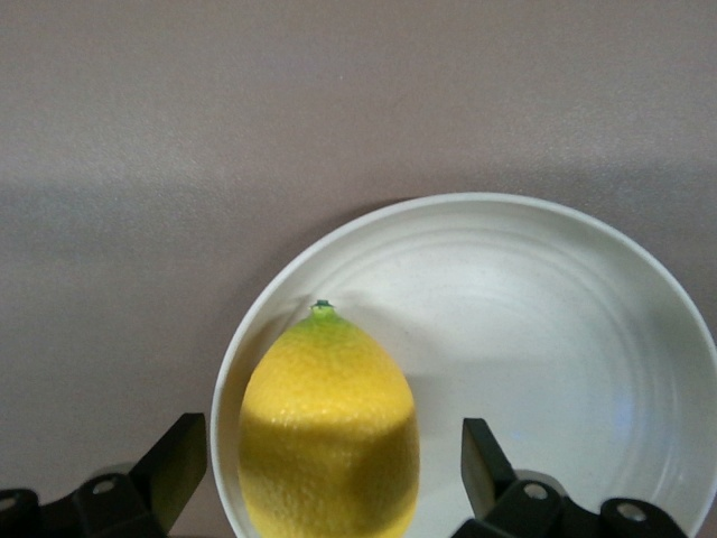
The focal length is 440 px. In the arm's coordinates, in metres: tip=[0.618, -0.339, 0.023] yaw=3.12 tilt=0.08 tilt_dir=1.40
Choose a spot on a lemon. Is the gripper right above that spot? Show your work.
Lemon: at (329, 430)
Spot straight below the gripper: (334, 438)
Gap right in the image ≈ 0.002 m
Gap up in the image ≈ 0.022 m
Image right, in the arm's axes = (cos(yaw), sin(yaw)) = (cos(3.12), sin(3.12)) = (-1.000, 0.022)
Image up, in the arm's axes = (-sin(yaw), cos(yaw)) = (-0.022, -1.000)
Move = gap right * image right + gap up * image up = 0.002 * (-1.000, 0.022) + 0.022 * (-0.022, -1.000) = (-0.002, -0.022) m
New position = tip + move = (0.618, -0.339) + (-0.002, -0.022) = (0.616, -0.361) m
Length of the move = sqrt((-0.002)^2 + (-0.022)^2) = 0.022 m
Lined up (within 0.02 m)? 0.022 >= 0.02, so no
